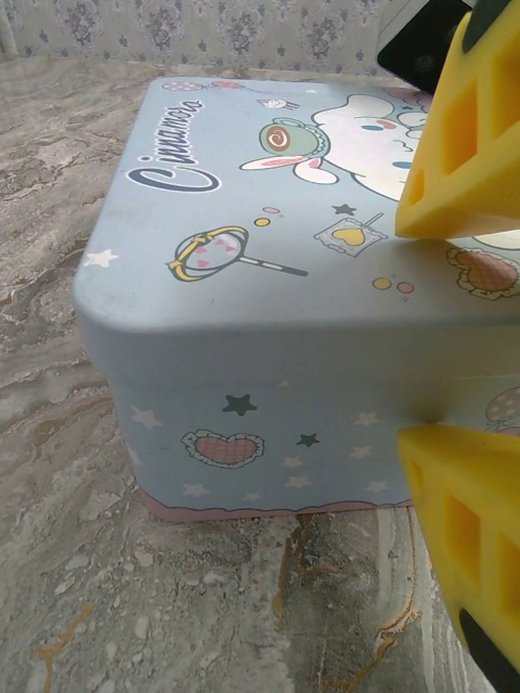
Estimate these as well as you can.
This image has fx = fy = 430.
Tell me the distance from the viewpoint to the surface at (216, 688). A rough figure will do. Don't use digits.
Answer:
ninety-two millimetres
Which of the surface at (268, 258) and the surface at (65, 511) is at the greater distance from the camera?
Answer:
the surface at (65, 511)
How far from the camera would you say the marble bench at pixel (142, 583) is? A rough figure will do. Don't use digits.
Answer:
one hundred seven millimetres
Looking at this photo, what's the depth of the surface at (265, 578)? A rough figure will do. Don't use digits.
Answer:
one hundred nine millimetres
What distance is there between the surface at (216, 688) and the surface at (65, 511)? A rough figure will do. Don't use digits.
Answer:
sixty millimetres
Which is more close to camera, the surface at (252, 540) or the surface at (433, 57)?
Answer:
the surface at (252, 540)
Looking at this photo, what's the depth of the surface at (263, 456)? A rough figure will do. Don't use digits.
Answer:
ninety-seven millimetres
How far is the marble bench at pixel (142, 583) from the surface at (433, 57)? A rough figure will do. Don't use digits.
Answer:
two hundred twenty-one millimetres
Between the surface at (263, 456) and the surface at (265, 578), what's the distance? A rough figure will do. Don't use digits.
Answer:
thirty-seven millimetres
